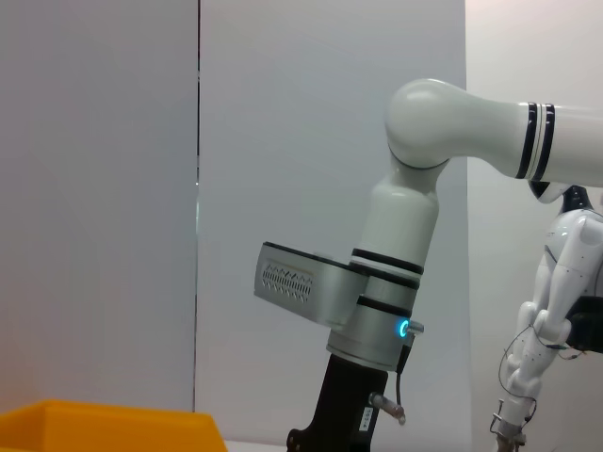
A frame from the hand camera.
Checking point (x=520, y=35) against point (x=172, y=316), the farther from the camera turns out to be point (x=520, y=35).
The estimated depth of point (x=240, y=217) from the camera is 87.4 centimetres.
For point (x=68, y=130) versus point (x=460, y=262), closer to the camera is point (x=68, y=130).
Looking through the camera, point (x=451, y=60) is about 80.3 centimetres away.
The depth at point (x=497, y=201) is 256.8 centimetres.
Point (x=497, y=201) and point (x=240, y=217) sit about 196.0 centimetres from each other.
